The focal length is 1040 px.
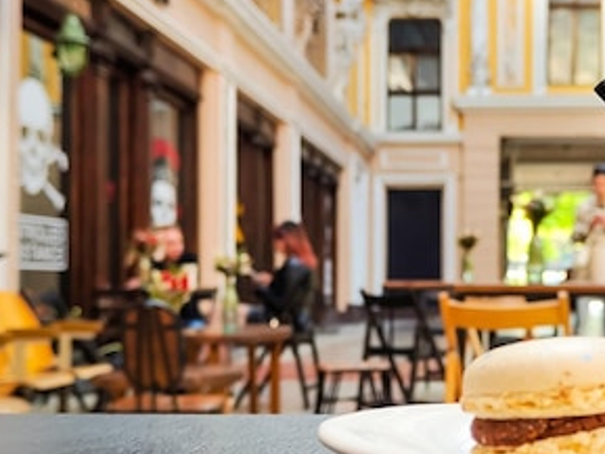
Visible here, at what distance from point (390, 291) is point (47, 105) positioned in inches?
110

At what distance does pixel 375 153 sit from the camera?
1997 cm

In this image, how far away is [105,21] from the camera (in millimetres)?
7524

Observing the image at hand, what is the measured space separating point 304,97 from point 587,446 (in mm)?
13814

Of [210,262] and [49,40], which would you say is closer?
[49,40]

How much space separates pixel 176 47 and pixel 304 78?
4670 millimetres

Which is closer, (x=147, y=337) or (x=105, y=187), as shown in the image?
(x=147, y=337)

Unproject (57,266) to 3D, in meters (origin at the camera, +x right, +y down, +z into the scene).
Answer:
(-1.58, 0.26, 6.98)

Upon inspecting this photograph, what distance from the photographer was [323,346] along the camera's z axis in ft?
41.2

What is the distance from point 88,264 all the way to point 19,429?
6530 millimetres

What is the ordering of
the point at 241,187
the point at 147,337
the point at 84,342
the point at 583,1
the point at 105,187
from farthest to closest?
the point at 583,1, the point at 241,187, the point at 105,187, the point at 84,342, the point at 147,337

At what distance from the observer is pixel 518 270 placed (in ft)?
30.7

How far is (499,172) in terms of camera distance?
19561mm

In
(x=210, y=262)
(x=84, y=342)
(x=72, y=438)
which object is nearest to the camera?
(x=72, y=438)

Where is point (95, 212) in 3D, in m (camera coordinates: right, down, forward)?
(-1.44, -0.10, 7.46)

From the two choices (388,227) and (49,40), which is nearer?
(49,40)

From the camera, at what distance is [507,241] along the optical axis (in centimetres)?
2017

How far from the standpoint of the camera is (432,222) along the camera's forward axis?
65.7 ft

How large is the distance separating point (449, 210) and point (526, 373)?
63.6 feet

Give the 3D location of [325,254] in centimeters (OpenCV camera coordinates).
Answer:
(39, 45, 1714)

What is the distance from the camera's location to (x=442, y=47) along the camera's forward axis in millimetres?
19771

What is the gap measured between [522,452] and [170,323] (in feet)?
14.5

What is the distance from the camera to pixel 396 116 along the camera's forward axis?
65.9 feet
